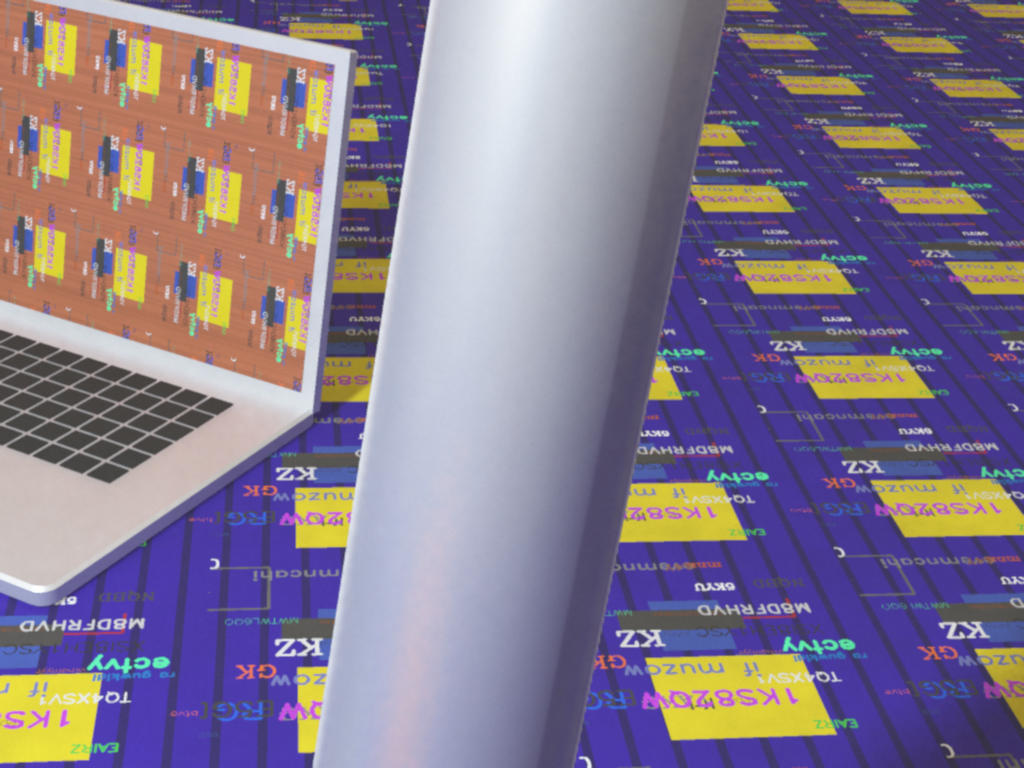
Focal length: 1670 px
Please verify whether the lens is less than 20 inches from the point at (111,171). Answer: nope
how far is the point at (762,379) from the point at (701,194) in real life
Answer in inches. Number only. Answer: 13.7
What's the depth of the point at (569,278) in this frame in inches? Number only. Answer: 14.6
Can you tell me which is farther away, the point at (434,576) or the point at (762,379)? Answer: point at (762,379)
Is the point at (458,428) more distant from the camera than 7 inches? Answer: yep
